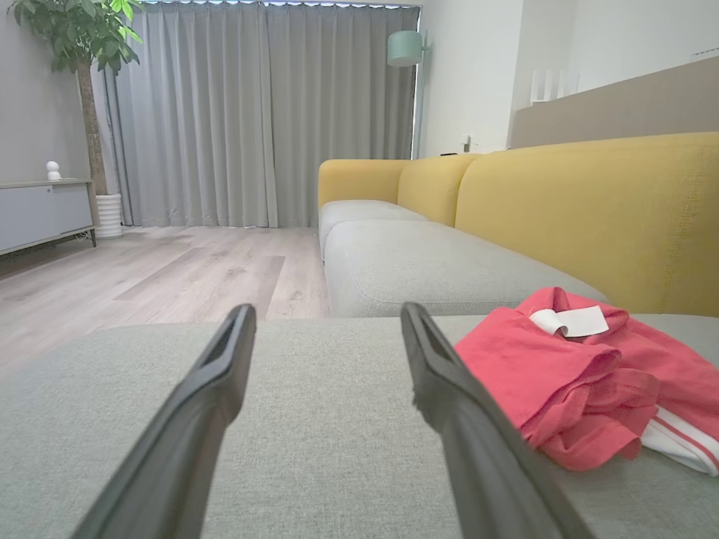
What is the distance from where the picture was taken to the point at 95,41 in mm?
2541

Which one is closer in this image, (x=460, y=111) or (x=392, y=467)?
(x=392, y=467)

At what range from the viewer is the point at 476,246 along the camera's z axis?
1.139 metres

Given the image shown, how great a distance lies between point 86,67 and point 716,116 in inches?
145.03

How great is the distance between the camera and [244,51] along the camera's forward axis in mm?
3395

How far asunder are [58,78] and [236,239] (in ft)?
6.129

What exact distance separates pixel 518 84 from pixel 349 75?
212.1cm

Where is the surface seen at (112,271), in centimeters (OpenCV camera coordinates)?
(-143.6, 0.8, 199.3)

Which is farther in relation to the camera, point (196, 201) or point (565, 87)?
point (196, 201)

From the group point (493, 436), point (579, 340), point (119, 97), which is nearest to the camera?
point (493, 436)

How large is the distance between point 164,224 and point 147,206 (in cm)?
24.3

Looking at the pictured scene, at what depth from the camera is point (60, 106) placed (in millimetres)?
2683

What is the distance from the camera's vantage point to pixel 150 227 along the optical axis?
357.2cm

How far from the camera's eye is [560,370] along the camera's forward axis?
10.37 inches

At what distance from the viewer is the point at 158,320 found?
1373 mm

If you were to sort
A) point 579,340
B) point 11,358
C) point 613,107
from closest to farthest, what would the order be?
point 579,340
point 11,358
point 613,107

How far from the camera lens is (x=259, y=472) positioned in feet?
0.784

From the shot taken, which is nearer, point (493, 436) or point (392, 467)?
point (493, 436)

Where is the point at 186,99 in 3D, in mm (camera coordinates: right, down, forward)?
(-1665, -1638, 3412)

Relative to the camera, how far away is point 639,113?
1.189 metres

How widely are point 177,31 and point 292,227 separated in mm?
2097

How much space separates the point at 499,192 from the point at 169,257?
80.10 inches

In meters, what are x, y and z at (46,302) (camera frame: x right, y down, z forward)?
(-1.418, 0.145, 1.498)
